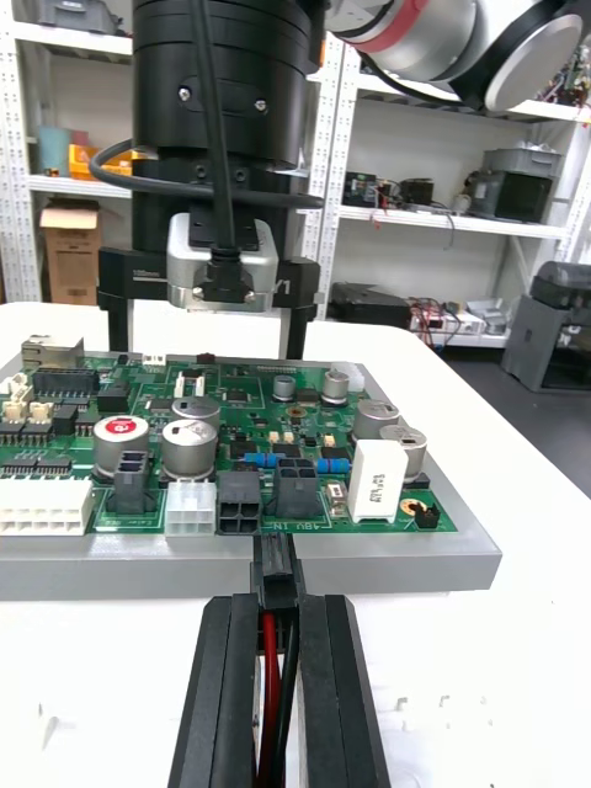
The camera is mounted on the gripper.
[request] What length does the white block near (376, 477) have? Round it.
[reply] 3 centimetres
[request] Not the pixel distance, the real one: how far is the black sockets near (240, 511) from the white block near (376, 477)? Round it.
[reply] 4 centimetres
